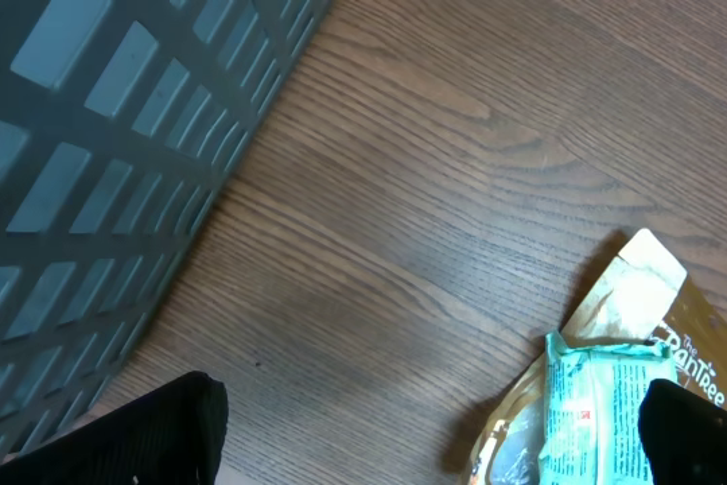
the packet seen at <645, 303> side relative to gripper (left/right): Right
gripper approach offset of the packet seen at <645, 303>: 6.0 in
